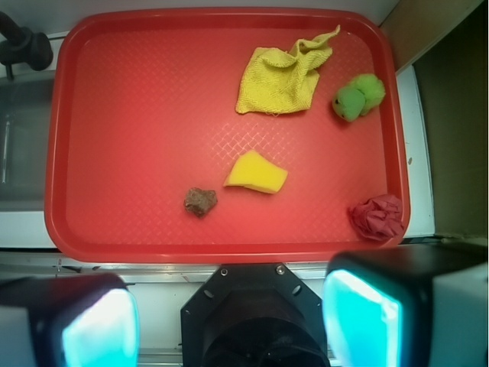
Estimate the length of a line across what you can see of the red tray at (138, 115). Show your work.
Actual size ≈ 41.1 cm
Edge pixels: (49, 136), (402, 136)
Size in pixels = 402 − 49 = 353 px
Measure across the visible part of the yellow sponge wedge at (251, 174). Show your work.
Actual size ≈ 5.4 cm
Edge pixels: (234, 165), (279, 190)
Size in pixels = √((279 − 234)² + (190 − 165)²) = 51 px
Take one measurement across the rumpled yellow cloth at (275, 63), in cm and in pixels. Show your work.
Actual size ≈ 8.4 cm
Edge pixels: (252, 54), (318, 81)
Size in pixels = √((318 − 252)² + (81 − 54)²) = 71 px
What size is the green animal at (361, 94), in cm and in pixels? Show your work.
Actual size ≈ 6.5 cm
Edge pixels: (336, 113), (381, 80)
Size in pixels = √((381 − 336)² + (113 − 80)²) = 56 px
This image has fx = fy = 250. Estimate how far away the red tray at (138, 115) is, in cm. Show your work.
Distance from the camera = focal length × actual size / size in pixels = 250 × 41.1 / 353 = 29.1 cm
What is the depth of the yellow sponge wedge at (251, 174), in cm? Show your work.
Distance from the camera = focal length × actual size / size in pixels = 250 × 5.4 / 51 = 26.5 cm
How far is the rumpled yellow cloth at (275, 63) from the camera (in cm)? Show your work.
Distance from the camera = focal length × actual size / size in pixels = 250 × 8.4 / 71 = 29.6 cm
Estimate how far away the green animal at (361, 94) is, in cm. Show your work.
Distance from the camera = focal length × actual size / size in pixels = 250 × 6.5 / 56 = 29.0 cm
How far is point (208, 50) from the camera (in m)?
0.304
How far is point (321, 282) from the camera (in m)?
0.287
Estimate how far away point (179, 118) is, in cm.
29.5
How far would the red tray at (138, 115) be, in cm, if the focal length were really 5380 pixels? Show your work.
Distance from the camera = focal length × actual size / size in pixels = 5380 × 41.1 / 353 = 626.4 cm
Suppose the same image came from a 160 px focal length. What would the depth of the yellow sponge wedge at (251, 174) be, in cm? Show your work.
Distance from the camera = focal length × actual size / size in pixels = 160 × 5.4 / 51 = 16.9 cm
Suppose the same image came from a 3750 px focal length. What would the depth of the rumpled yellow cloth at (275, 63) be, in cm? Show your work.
Distance from the camera = focal length × actual size / size in pixels = 3750 × 8.4 / 71 = 443.7 cm
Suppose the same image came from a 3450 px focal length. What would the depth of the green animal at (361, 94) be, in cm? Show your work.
Distance from the camera = focal length × actual size / size in pixels = 3450 × 6.5 / 56 = 400.4 cm
